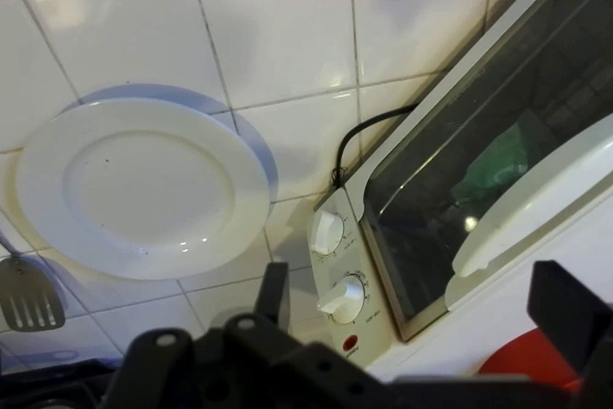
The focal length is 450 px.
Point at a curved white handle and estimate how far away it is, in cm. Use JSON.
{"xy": [595, 151], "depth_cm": 22.2}
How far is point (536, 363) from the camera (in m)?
0.327
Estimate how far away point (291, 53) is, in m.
0.361
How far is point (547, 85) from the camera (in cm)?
34.2
